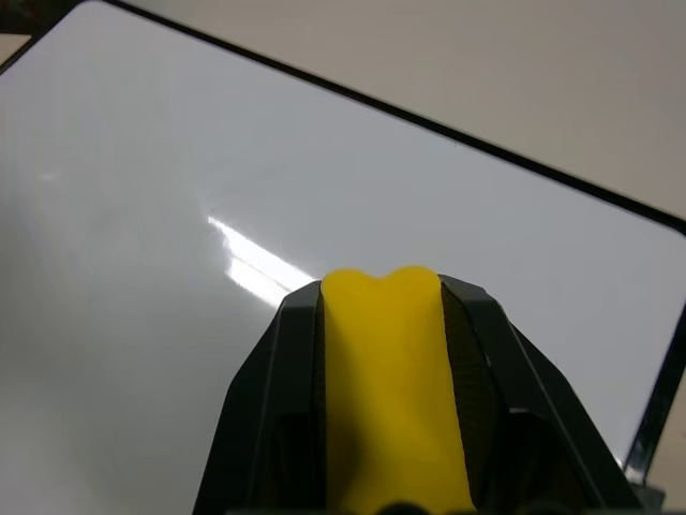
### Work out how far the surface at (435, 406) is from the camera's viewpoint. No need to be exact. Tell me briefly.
8 centimetres from the camera.

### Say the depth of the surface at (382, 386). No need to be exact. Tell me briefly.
The surface at (382, 386) sits about 9 centimetres away.

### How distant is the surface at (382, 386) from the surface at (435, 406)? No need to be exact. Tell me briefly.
My estimate is 1 centimetre.

